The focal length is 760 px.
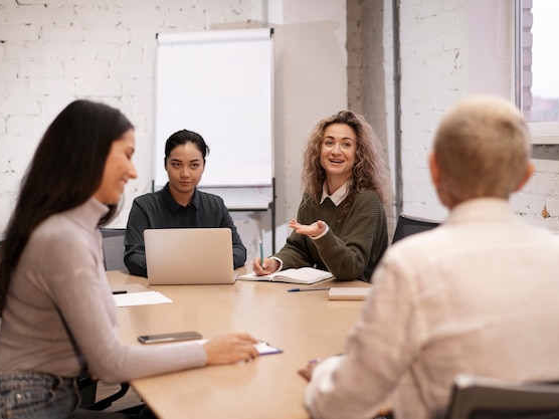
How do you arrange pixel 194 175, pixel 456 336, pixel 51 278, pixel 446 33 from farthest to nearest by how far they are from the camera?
1. pixel 446 33
2. pixel 194 175
3. pixel 51 278
4. pixel 456 336

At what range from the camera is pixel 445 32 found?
13.1 feet

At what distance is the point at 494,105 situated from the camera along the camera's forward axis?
1.22m

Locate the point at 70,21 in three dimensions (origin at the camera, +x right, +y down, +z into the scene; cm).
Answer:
(-121, -109, 442)

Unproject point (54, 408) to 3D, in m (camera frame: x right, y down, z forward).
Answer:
(-0.50, 0.44, 1.69)

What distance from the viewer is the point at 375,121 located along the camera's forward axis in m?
4.86

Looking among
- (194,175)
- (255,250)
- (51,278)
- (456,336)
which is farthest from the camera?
(255,250)

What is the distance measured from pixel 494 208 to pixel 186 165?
2.25 metres

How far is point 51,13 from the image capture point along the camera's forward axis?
4380 millimetres

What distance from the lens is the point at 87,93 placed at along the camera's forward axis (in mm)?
4469

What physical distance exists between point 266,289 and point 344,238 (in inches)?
18.2

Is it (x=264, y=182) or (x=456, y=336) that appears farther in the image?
(x=264, y=182)

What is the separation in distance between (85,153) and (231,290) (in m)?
1.17

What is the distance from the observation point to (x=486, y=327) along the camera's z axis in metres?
1.18

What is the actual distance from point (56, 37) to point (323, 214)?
2.12m

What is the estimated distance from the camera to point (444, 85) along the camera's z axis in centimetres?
401

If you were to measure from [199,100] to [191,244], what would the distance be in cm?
174

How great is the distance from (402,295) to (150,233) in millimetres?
1752

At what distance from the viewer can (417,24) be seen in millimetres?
4301

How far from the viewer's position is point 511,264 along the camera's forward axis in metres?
1.21

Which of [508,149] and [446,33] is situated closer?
[508,149]

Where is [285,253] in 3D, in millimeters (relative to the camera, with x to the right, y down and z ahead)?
(23, 185, 3194)

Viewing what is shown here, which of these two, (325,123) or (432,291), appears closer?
(432,291)
